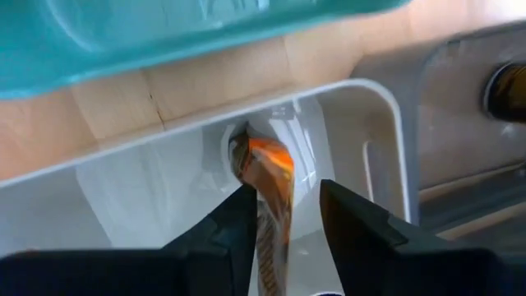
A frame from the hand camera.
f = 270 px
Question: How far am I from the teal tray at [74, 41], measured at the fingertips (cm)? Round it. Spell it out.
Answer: Fifteen centimetres

